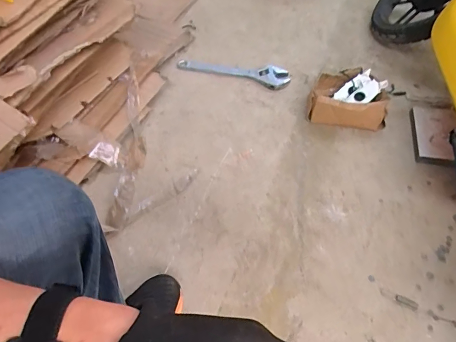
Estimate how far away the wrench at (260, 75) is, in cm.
113.3
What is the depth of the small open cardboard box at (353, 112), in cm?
103.2
